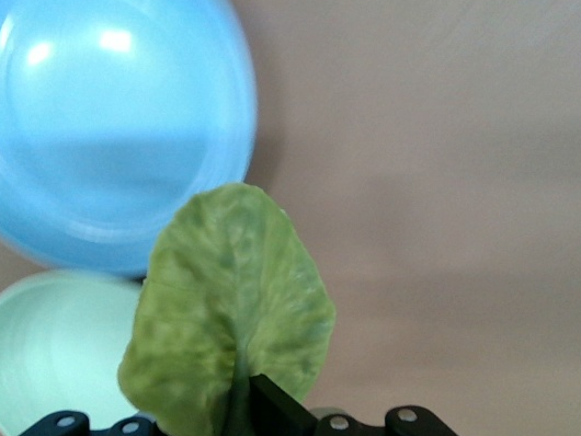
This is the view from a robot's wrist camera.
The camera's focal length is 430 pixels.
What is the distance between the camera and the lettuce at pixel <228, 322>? roughly 13 cm
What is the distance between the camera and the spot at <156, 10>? roughly 23 cm
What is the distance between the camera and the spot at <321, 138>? roughly 25 cm
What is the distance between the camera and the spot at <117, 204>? roughly 27 cm
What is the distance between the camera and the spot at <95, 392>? roughly 32 cm
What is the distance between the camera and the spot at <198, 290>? roughly 13 cm
